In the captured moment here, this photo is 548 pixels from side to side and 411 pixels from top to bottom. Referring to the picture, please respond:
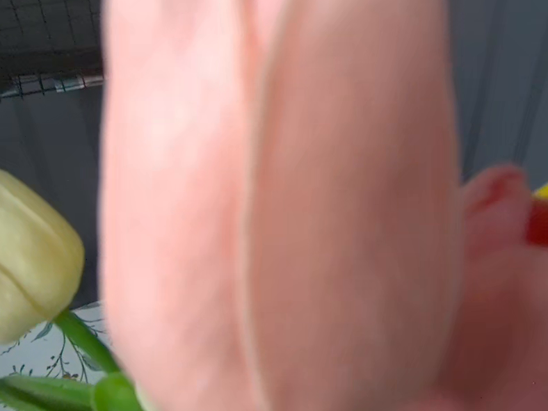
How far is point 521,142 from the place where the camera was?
1.372 ft

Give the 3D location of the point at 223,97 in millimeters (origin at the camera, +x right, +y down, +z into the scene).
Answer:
(-5, -10, 47)

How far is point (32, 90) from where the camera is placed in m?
0.300

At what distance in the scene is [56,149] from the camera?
466 millimetres

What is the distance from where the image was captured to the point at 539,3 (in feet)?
1.206

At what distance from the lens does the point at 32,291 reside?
0.105m

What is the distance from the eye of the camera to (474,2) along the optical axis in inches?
16.64

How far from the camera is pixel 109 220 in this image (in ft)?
0.182

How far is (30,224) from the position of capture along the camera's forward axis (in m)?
0.104
